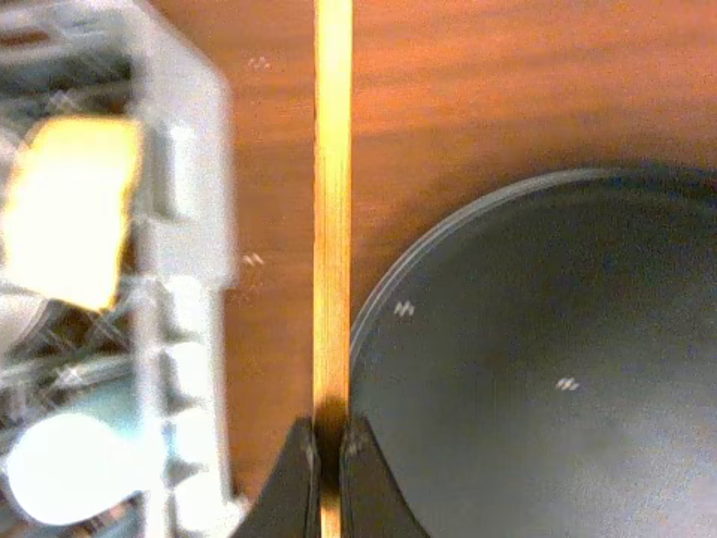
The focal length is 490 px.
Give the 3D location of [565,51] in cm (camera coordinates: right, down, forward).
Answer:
(13.9, -14.7, 33.3)

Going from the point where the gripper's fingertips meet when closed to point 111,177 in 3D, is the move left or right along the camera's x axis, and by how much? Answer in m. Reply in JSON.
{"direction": "left", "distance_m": 0.120}

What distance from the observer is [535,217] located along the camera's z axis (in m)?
0.33

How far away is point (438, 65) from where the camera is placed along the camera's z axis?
0.34 m

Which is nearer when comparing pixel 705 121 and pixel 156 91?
pixel 156 91

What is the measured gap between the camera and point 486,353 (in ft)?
1.07

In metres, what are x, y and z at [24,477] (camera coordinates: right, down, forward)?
(-0.178, 0.111, 0.248)

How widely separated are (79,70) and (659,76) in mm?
395

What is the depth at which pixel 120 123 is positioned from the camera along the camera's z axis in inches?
10.20

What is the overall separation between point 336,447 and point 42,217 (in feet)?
0.72

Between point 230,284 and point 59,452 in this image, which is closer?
point 59,452

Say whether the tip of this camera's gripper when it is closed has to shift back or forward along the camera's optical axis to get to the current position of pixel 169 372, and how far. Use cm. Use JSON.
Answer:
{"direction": "forward", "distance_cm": 18.6}

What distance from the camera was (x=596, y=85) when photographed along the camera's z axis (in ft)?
1.08

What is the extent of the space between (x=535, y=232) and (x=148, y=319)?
244mm

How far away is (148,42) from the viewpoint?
0.27 m

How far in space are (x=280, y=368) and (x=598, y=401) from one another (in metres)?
0.21

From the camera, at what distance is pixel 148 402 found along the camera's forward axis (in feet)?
0.82

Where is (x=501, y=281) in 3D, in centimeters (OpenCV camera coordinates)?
(9.4, 0.8, 32.6)

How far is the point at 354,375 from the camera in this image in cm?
33.3

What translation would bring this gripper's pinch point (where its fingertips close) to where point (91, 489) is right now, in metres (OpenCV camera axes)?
(-0.136, 0.084, 0.154)

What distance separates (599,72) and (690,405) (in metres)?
0.22

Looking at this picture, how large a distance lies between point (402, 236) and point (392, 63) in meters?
0.12

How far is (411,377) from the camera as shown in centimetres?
33.0

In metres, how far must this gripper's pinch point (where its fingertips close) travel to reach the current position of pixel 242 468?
0.28

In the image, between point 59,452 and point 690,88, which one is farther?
point 690,88
